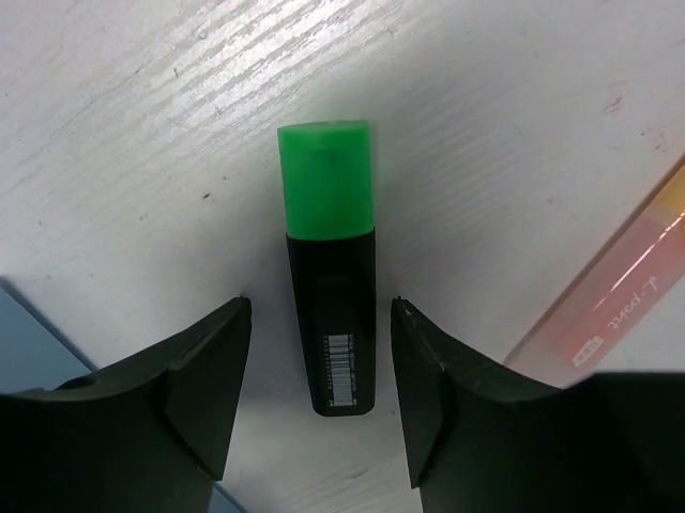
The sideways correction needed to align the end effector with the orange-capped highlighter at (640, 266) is 10.2 centimeters right.
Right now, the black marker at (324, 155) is 5.7 centimeters from the gripper tips.
